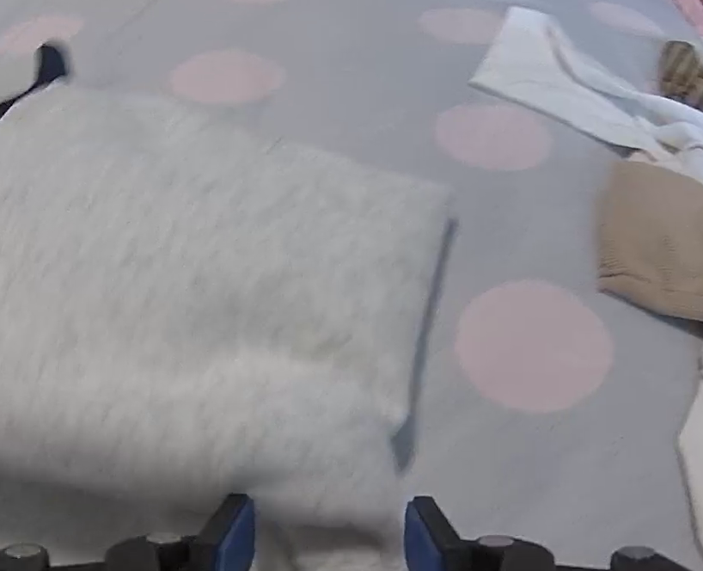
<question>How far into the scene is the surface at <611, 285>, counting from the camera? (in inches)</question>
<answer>~11.1 inches</answer>
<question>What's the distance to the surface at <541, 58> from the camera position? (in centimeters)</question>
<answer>~42.4 centimeters</answer>
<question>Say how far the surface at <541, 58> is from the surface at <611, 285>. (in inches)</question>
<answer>~8.5 inches</answer>
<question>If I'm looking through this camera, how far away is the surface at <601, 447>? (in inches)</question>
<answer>~9.1 inches</answer>
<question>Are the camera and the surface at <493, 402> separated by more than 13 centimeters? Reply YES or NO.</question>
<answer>YES</answer>
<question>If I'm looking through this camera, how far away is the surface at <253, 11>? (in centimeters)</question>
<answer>~45.1 centimeters</answer>
